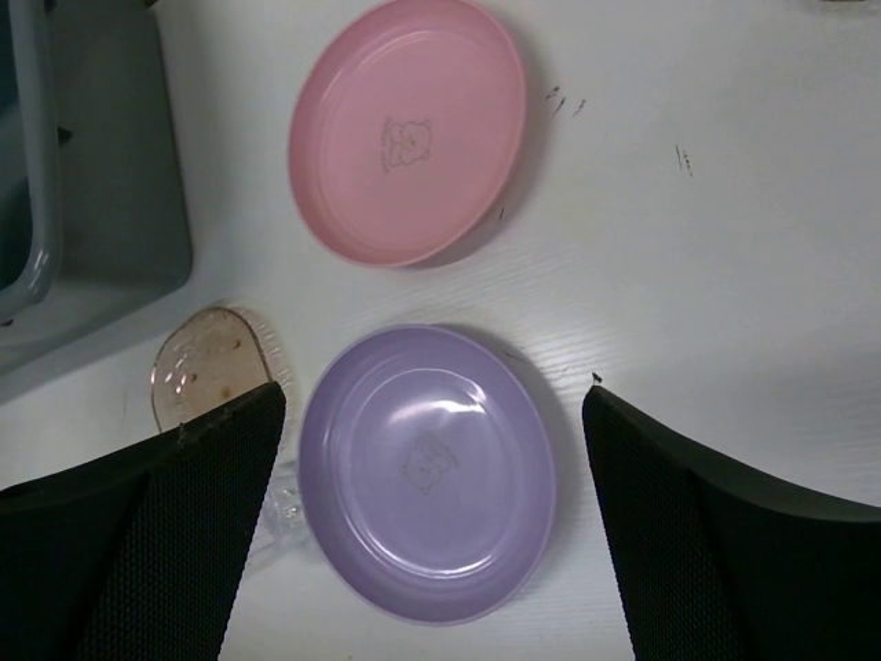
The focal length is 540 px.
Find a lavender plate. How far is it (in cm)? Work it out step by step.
Position in the image: (430, 482)
Edges: (399, 326), (453, 623)
Apparent size = sqrt((453 - 399)**2 + (623 - 326)**2) = 302 px
True size ~ 19.8 cm
Distance from the camera = focal length * true size / apparent size = 540 * 19.8 / 302 = 35.4 cm
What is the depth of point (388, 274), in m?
0.409
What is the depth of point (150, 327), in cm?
52.8
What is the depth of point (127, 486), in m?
0.079
